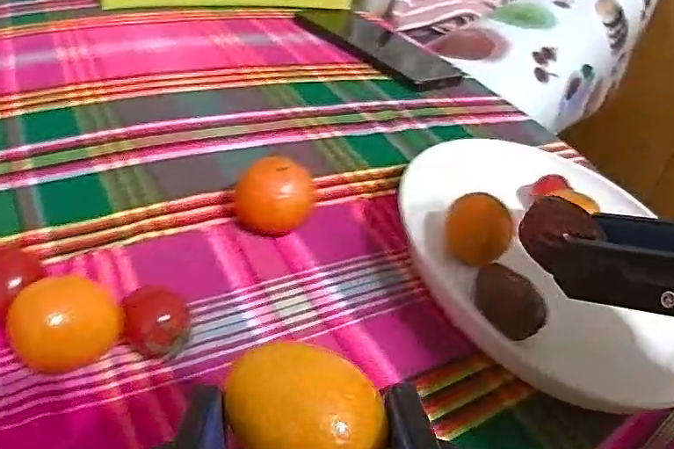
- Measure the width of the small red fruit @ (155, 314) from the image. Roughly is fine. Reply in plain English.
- The real-world width of the small red fruit @ (155, 314) is close to 23 millimetres.
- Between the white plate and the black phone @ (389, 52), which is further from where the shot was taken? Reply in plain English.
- Between the black phone @ (389, 52) and the white plate, the greater distance from the camera belongs to the black phone.
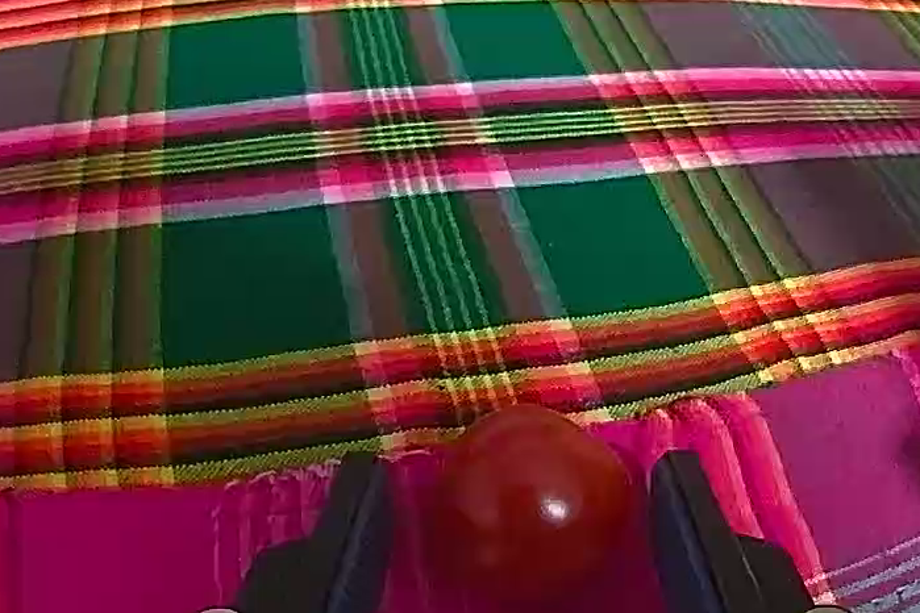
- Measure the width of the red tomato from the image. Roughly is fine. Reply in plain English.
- The real-world width of the red tomato is close to 27 millimetres.
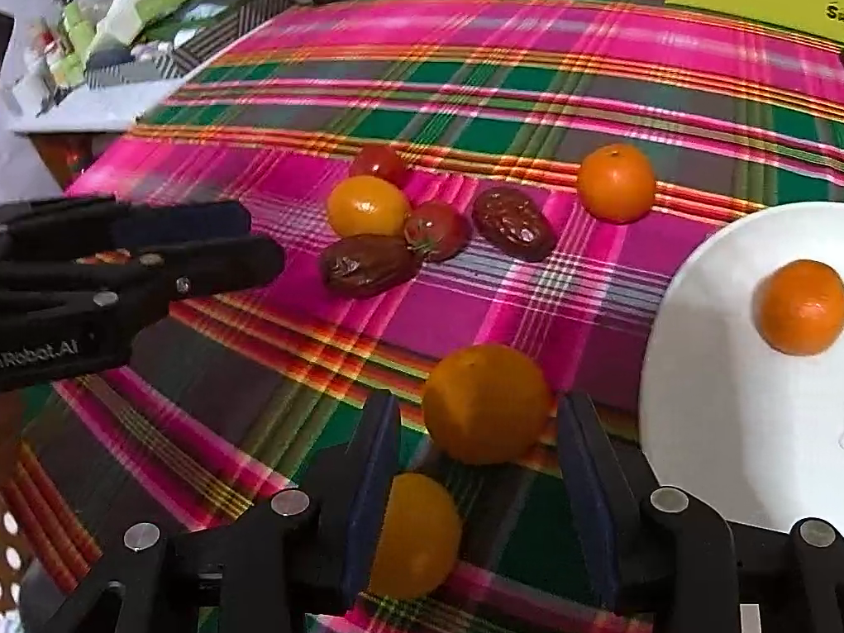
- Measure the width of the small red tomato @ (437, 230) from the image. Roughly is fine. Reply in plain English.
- The real-world width of the small red tomato @ (437, 230) is close to 26 millimetres.
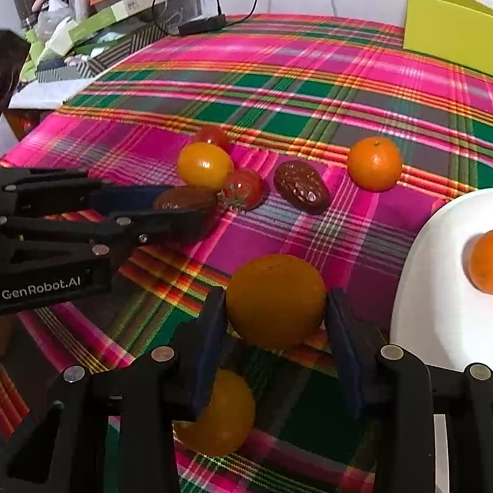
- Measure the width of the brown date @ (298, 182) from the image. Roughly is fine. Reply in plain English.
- The real-world width of the brown date @ (298, 182) is close to 25 millimetres.
